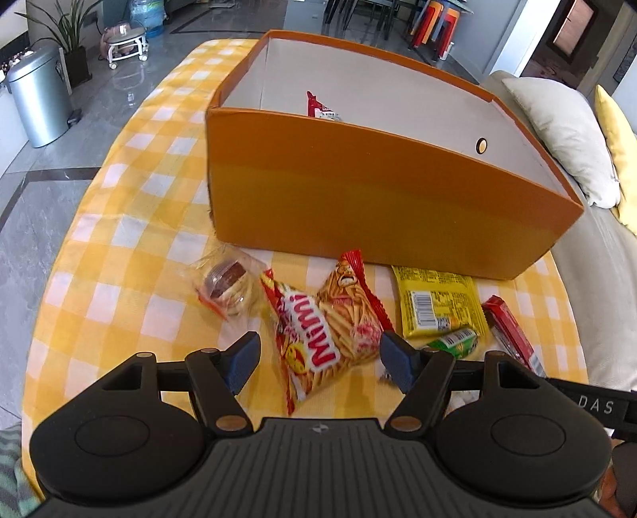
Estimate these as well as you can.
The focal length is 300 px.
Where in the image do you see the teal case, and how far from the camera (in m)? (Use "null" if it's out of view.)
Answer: null
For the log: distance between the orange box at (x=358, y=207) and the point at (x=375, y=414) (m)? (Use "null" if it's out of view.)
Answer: 0.141 meters
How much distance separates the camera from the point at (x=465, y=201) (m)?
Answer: 0.177 meters
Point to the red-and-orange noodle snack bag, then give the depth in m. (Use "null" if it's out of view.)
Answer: (x=327, y=339), 0.163 meters
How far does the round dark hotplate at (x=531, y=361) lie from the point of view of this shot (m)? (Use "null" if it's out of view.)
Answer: null
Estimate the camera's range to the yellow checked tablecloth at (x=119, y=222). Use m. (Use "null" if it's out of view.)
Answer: 0.213 meters
